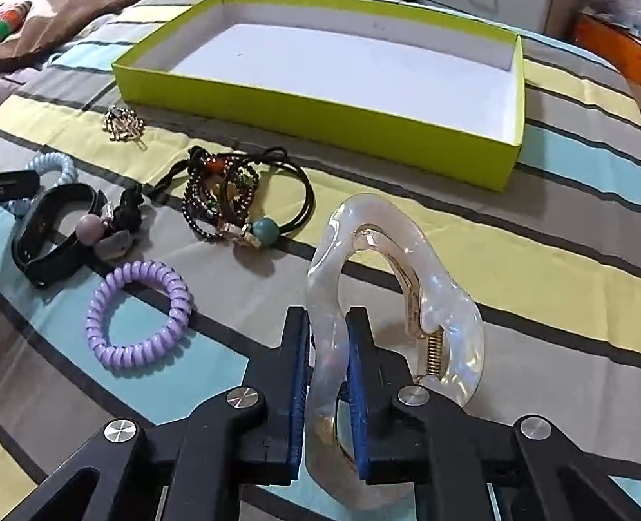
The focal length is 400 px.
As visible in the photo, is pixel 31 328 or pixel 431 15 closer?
pixel 31 328

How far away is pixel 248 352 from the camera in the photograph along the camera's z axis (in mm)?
157

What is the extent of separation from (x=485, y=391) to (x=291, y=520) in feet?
0.29

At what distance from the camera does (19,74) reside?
450 millimetres

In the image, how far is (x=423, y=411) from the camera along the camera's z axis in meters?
0.07

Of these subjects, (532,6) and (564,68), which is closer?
(564,68)

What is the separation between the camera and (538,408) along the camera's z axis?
135 mm

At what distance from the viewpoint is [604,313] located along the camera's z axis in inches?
6.04

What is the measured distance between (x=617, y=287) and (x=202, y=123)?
0.863 ft

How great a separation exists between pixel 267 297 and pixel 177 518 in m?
0.12

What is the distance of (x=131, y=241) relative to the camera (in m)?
0.18

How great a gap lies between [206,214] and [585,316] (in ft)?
0.62

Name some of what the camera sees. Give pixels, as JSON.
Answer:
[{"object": "lime green box", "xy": [326, 98]}, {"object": "purple coil tie", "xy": [139, 313]}]

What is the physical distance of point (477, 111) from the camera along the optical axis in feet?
0.77

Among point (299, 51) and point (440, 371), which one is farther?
point (299, 51)

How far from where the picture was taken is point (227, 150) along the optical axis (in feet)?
0.73

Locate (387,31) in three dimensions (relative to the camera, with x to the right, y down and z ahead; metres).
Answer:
(0.056, -0.188, 0.285)

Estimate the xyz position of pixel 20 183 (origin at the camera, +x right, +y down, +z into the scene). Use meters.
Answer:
(-0.187, -0.042, 0.191)
